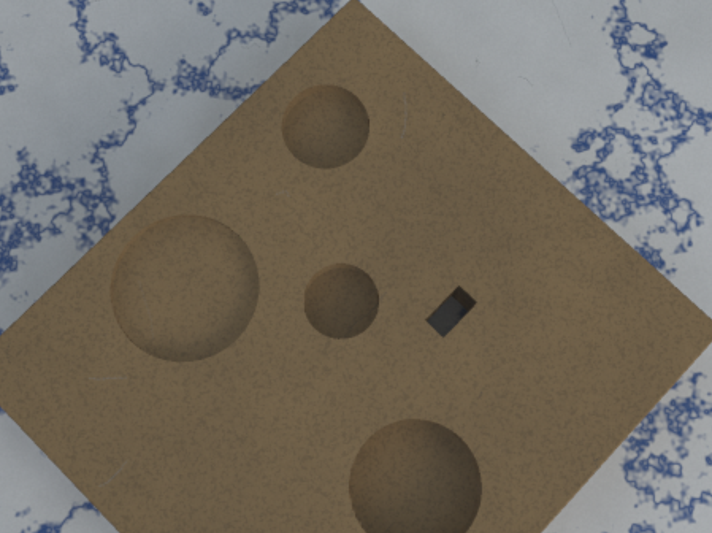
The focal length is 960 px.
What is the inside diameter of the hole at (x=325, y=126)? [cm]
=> 2 cm
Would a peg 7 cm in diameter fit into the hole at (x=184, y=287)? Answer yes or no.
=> No
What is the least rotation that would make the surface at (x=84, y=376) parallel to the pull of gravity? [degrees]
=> 90°
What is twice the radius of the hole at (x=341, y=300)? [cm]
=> 2 cm
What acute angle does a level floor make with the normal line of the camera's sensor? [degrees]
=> 80°
